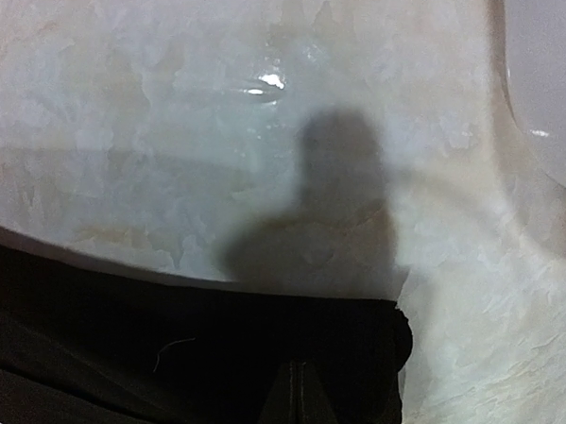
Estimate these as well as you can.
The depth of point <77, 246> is 16.9cm.
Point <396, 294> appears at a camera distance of 16.7cm.
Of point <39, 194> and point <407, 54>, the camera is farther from point <39, 194>.
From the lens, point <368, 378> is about 16.3cm away.
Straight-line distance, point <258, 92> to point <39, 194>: 14.9cm.
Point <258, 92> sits 14.2cm from the camera.
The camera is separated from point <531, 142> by 13.6cm.
